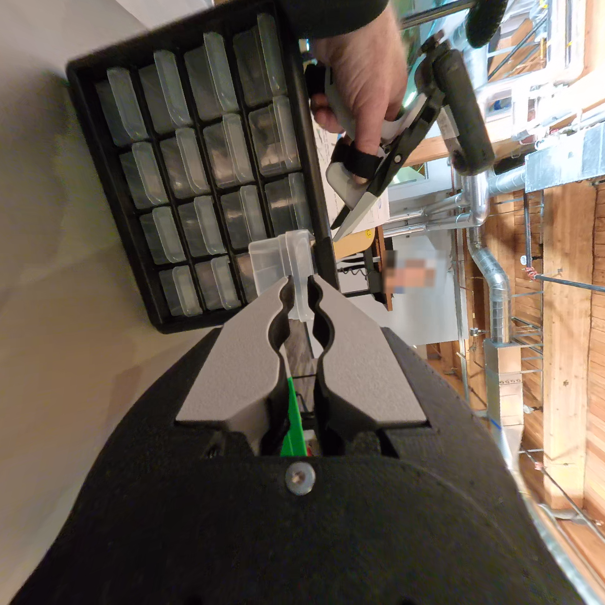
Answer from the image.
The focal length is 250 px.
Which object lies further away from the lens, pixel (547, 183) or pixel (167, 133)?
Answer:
pixel (547, 183)
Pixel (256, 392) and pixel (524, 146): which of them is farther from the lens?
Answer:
pixel (524, 146)
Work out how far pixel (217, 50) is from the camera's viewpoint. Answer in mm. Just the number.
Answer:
213
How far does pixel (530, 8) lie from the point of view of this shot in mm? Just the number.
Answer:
2512
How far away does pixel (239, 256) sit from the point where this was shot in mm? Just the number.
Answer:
264
